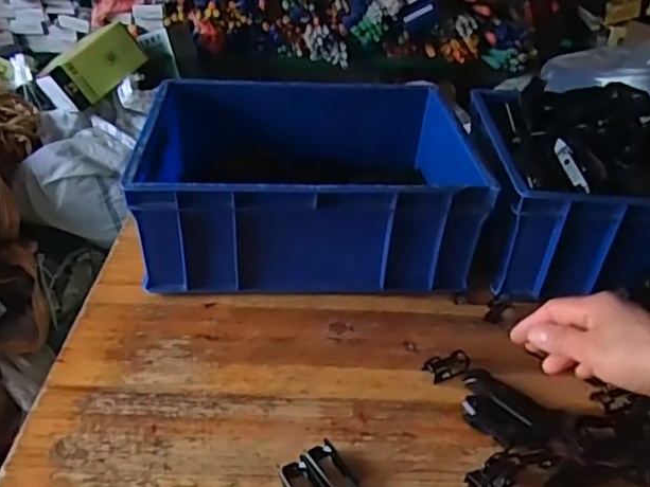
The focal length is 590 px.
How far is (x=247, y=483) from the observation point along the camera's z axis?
1.390 feet

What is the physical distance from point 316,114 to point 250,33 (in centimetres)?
121.3

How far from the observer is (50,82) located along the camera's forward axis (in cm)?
149.9

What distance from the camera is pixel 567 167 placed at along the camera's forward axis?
21.47 inches

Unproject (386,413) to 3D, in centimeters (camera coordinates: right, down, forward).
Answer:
(4.9, 13.7, 47.9)

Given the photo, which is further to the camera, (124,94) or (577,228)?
(124,94)

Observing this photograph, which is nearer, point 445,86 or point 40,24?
point 40,24

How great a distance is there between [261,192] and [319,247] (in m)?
0.09

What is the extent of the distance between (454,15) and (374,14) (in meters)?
0.27

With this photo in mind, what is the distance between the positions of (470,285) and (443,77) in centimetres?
152.9

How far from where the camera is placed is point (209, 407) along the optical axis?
0.48 meters

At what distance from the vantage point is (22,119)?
143.1cm

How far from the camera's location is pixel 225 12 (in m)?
1.75

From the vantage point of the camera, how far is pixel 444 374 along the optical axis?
512mm

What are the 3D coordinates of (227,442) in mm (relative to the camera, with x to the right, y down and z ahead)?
(-74, 151, 450)

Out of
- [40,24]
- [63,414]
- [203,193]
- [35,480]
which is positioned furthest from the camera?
[40,24]

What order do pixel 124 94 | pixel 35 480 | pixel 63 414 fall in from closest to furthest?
1. pixel 35 480
2. pixel 63 414
3. pixel 124 94

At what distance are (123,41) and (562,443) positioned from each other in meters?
1.38

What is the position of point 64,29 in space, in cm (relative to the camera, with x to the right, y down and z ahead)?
(-77.8, -64.0, 175.1)

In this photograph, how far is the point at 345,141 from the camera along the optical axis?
2.403 feet

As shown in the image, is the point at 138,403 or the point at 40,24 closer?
the point at 138,403

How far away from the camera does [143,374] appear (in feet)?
1.65

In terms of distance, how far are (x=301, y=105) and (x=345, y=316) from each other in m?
0.28
